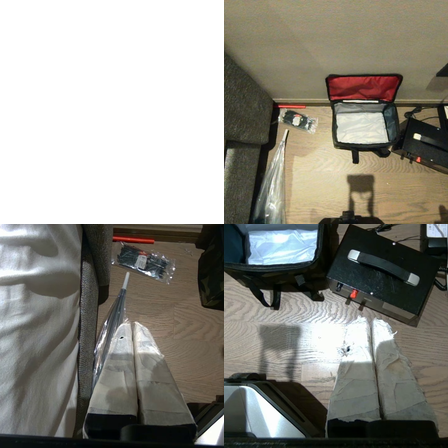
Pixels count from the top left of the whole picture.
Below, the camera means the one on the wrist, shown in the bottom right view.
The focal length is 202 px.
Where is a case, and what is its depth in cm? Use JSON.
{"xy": [382, 283], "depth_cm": 53.7}
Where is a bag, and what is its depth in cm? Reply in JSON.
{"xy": [276, 273], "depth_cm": 55.0}
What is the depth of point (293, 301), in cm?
68.8
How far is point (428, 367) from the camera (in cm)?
65.4
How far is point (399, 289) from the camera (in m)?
0.533
